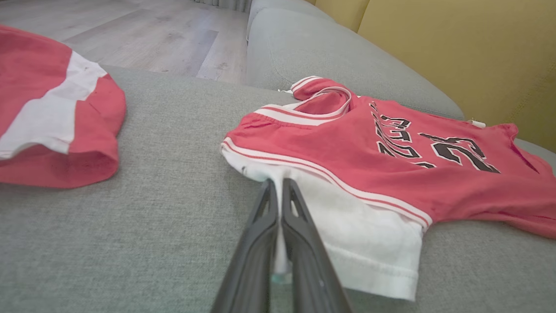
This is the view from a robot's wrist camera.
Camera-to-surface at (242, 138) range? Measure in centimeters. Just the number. 19.6
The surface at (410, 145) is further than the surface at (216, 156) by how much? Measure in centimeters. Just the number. 7.1
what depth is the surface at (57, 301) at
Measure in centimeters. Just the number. 9.8
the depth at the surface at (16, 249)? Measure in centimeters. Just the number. 10.9
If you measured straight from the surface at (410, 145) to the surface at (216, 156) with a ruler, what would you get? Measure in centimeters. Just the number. 20.6
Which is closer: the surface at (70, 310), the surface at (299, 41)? surface at (70, 310)
